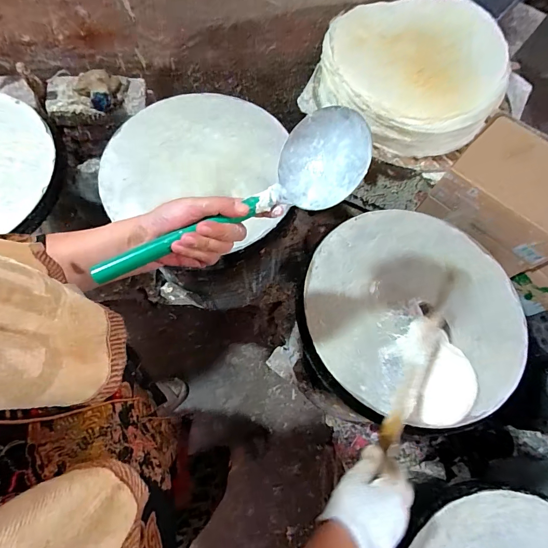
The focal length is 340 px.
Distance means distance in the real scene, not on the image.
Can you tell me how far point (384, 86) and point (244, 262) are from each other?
0.450m

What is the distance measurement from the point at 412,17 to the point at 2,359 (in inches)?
39.90

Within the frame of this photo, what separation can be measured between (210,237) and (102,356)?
0.144 m

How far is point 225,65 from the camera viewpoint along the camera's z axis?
3.335 feet

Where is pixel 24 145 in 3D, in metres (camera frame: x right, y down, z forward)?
(-0.468, -0.240, 0.634)

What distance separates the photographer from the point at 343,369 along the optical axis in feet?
1.744

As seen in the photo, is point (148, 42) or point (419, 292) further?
point (148, 42)

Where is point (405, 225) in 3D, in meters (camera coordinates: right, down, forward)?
(0.249, -0.091, 0.654)

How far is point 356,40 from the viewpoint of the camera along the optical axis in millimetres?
737

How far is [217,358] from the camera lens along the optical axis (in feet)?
4.194

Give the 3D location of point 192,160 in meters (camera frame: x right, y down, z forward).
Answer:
(-0.156, -0.218, 0.657)

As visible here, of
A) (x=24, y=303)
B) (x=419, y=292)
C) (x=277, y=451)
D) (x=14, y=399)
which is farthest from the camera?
(x=277, y=451)

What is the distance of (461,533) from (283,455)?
0.754 metres

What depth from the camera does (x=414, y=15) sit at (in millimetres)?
809

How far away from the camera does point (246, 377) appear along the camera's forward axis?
49.26 inches

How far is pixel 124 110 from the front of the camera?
85.2cm

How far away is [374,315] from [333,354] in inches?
3.82

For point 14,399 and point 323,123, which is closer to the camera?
point 14,399

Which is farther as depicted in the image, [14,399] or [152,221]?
[152,221]

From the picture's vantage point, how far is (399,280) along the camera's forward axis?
1.937 feet

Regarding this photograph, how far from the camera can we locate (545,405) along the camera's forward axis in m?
0.678

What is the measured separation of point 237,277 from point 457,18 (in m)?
0.782

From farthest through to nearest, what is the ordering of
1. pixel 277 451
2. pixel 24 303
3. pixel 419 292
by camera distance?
pixel 277 451
pixel 419 292
pixel 24 303
